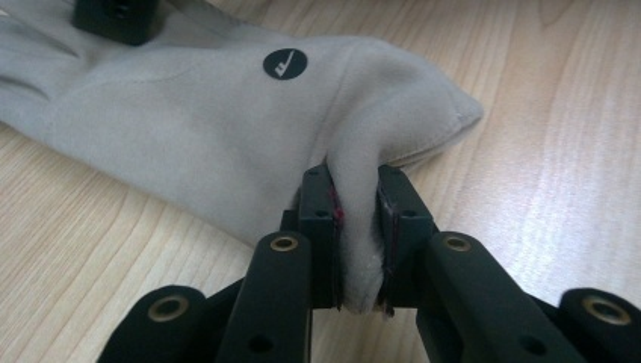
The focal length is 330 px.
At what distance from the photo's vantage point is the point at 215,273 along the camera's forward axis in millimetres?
115

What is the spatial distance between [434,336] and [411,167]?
52 millimetres

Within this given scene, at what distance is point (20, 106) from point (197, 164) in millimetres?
80

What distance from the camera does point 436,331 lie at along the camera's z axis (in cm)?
6.8

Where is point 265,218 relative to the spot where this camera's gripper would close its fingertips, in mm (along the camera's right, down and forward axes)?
(-27, 4, -10)

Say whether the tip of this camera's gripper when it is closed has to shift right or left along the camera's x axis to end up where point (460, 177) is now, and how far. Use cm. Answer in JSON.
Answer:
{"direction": "right", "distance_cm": 4.0}

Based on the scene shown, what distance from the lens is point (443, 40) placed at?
142mm

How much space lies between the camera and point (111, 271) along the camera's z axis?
0.401 ft

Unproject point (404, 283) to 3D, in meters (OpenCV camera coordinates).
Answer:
(0.020, 0.025, 0.080)

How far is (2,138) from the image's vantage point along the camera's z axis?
15.8 cm

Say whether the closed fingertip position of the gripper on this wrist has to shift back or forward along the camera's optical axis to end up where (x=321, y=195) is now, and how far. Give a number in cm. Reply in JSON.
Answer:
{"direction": "back", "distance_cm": 2.6}

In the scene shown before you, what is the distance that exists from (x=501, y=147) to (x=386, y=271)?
2.81 inches

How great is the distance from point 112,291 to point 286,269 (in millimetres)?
92

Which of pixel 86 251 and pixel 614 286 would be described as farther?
pixel 86 251

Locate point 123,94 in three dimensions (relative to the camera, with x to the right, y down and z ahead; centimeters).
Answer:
(-8.1, -3.6, 13.4)

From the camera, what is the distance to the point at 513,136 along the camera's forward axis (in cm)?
12.0

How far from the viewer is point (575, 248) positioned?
0.336 ft

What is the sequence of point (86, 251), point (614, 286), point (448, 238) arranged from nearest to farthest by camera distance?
point (448, 238), point (614, 286), point (86, 251)

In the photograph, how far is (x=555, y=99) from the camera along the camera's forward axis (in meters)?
0.123

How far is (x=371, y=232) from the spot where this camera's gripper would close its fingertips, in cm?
2.6

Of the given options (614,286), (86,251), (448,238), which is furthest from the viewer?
(86,251)

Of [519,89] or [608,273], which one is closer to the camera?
[608,273]

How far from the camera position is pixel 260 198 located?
10.9cm

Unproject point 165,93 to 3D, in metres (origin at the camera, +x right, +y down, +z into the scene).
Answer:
(-0.063, -0.036, 0.132)

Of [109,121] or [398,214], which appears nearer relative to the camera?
[398,214]

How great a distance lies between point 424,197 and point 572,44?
9.1cm

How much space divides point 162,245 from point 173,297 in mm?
72
